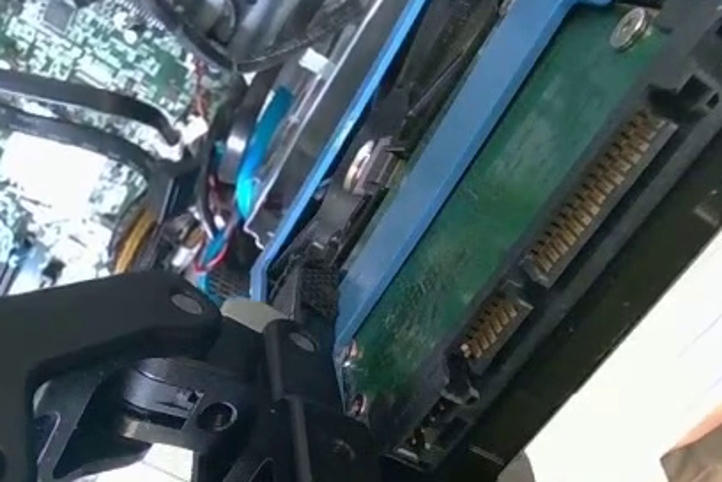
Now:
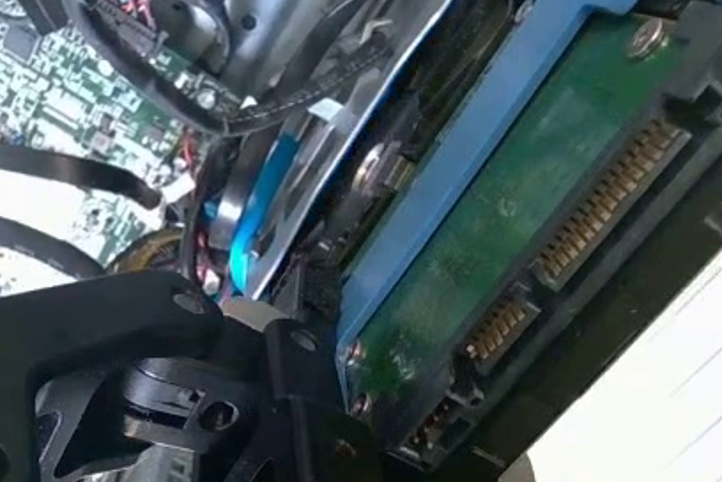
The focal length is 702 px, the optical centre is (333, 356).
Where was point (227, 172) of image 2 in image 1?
[233, 118]
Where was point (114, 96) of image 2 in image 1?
[136, 62]
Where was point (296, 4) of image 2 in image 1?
out of view
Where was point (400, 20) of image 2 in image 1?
out of view
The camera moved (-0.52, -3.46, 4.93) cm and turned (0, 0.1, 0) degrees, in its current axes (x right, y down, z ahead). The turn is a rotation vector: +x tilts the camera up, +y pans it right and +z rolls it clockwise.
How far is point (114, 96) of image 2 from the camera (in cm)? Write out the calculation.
Match in image 1: (136, 62)
Lens distortion: small
Without the rotation = (136, 62) rotated by (0, -0.1, 0) degrees = (135, 62)
Shift in y = 62 - 96 = -34 px
Pixels from centre = 62 - 356 = -294 px
Depth = (focal length · move down - pixels from centre · move ahead) / shift = (702 · (-3.46) - (-294) · 4.93) / (-34) = (-2428.92 - (-1449.42)) / (-34) = -979.5 / (-34) = 28.8 cm
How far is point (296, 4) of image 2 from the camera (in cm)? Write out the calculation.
Match in image 1: out of view, so can't triangulate
Depth ≈ 28.2 cm
